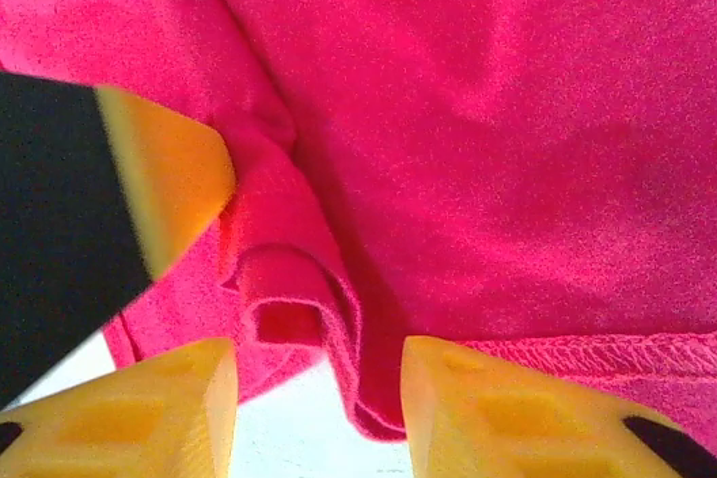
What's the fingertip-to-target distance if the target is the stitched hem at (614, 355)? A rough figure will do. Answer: Roughly 2 inches.
